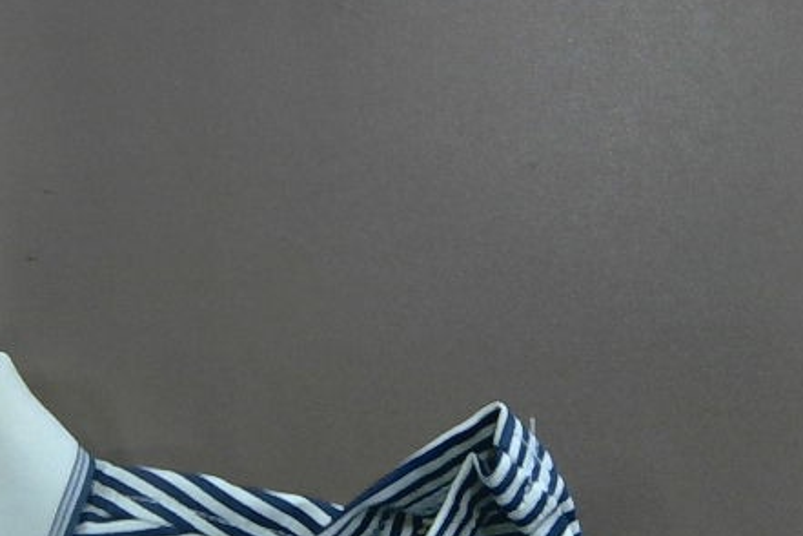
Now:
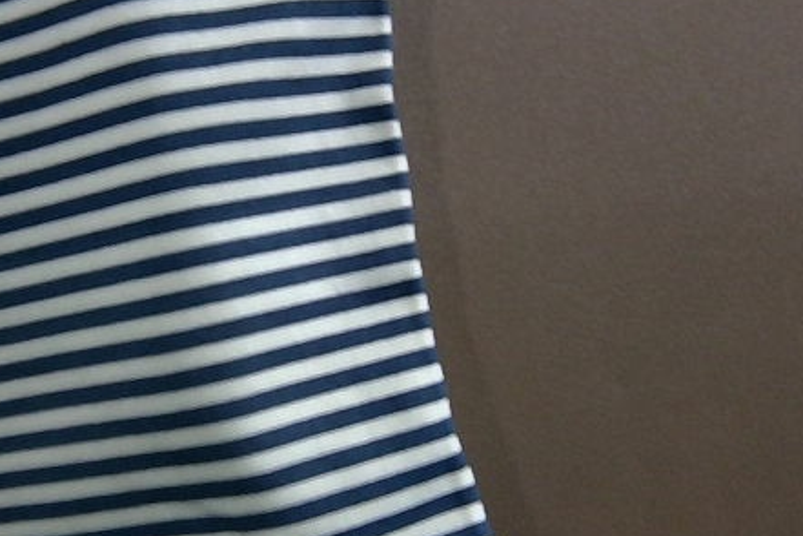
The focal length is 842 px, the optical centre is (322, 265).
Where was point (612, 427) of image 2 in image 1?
out of view
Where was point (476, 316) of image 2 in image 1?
out of view
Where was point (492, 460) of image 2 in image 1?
out of view
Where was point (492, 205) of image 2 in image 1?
out of view
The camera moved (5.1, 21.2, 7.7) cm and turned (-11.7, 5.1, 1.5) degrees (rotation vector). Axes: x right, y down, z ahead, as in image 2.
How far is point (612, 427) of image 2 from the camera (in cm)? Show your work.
Match in image 1: out of view, so can't triangulate
Depth ≈ 15.0 cm
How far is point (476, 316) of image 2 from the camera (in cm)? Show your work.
Match in image 1: out of view, so can't triangulate
Depth ≈ 15.2 cm
